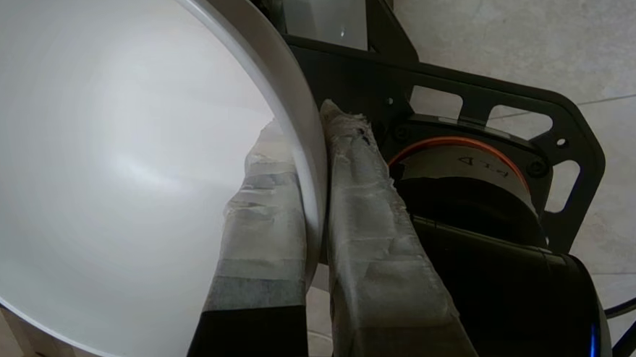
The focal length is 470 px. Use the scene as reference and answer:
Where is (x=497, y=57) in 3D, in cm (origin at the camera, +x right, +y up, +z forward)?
(25.5, 17.4, 68.1)

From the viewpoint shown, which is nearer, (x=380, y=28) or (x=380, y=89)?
(x=380, y=89)

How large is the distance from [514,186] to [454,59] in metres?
0.514

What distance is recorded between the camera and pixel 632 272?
83.0 cm

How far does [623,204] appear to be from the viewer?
0.763 m

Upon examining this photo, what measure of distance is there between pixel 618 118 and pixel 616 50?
10.4 centimetres

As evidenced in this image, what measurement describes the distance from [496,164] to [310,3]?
0.950ft

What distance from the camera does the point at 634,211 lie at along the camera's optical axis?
2.508 feet

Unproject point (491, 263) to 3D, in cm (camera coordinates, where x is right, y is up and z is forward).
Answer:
(5.9, -2.9, 16.8)

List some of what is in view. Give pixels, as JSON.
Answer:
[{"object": "white bowl", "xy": [48, 134]}]

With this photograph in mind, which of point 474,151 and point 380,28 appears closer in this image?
point 474,151

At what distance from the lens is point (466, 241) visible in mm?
177

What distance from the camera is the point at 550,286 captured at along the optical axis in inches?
6.33

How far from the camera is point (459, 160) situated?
0.797 ft

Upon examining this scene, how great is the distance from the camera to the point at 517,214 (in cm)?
21.3

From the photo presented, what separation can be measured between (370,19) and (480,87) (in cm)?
23.5

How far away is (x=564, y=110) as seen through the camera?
10.81 inches
